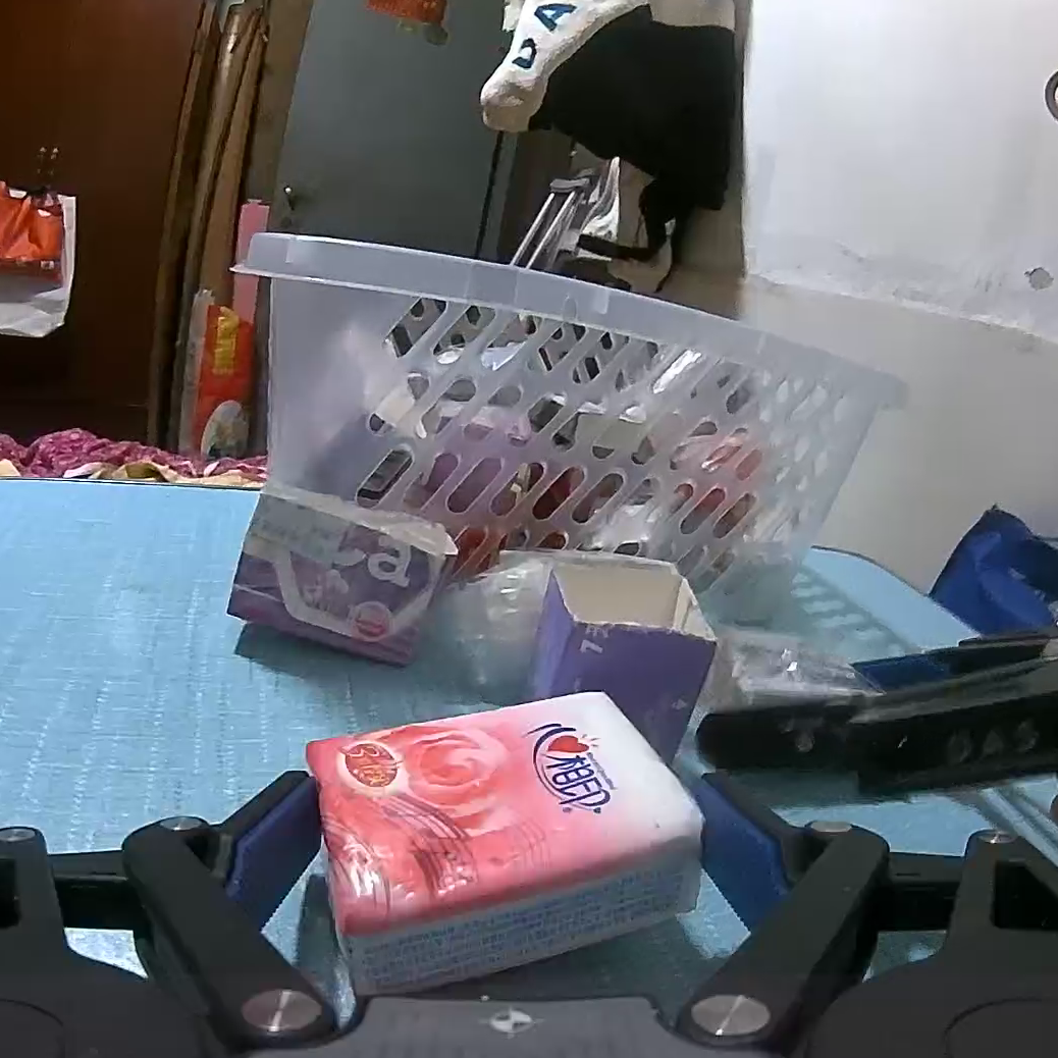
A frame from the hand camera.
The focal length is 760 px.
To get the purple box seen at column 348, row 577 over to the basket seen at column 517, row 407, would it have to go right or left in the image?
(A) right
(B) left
A
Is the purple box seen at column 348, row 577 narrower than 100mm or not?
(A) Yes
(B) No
A
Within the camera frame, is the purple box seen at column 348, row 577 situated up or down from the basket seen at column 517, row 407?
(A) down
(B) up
A
